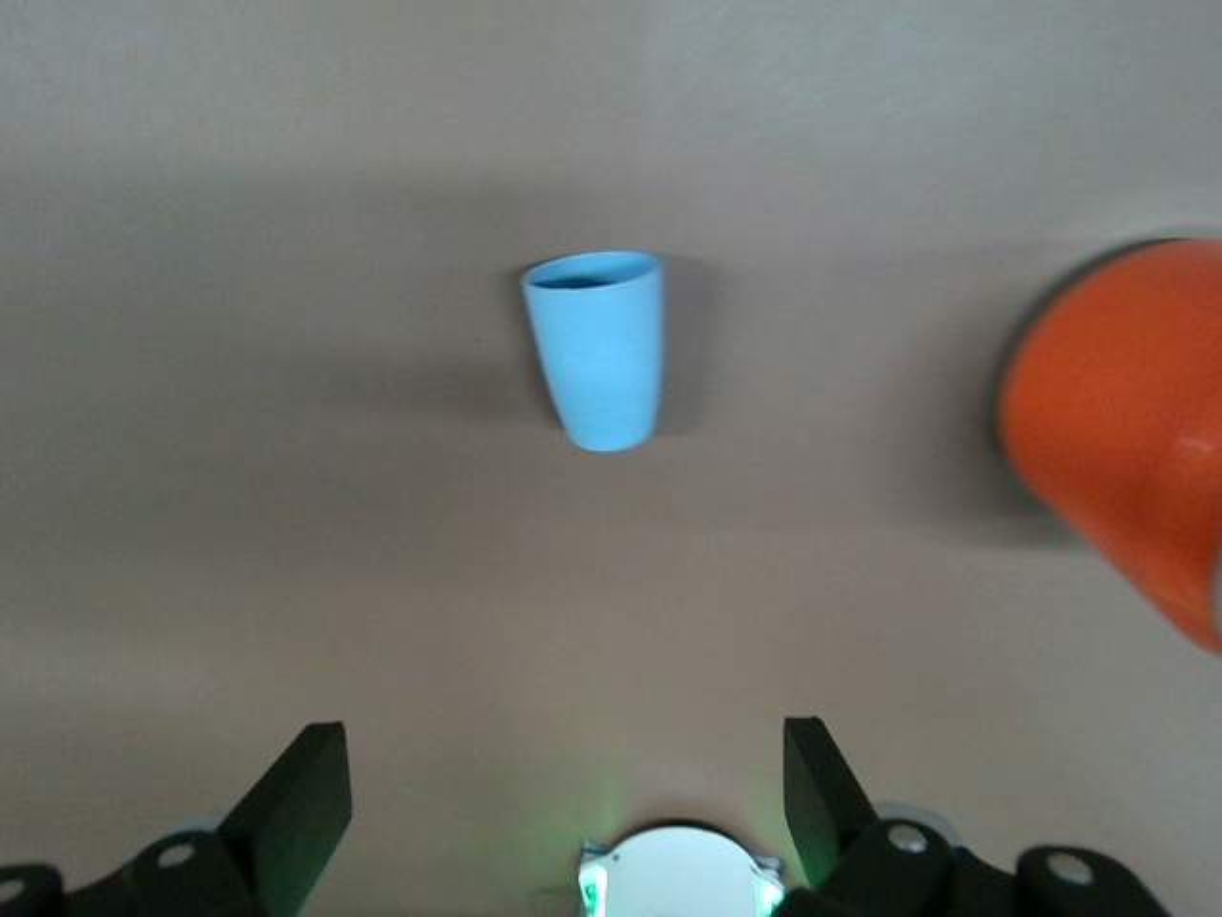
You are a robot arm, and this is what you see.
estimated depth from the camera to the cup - 41 cm
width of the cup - 7 cm
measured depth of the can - 35 cm
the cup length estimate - 12 cm
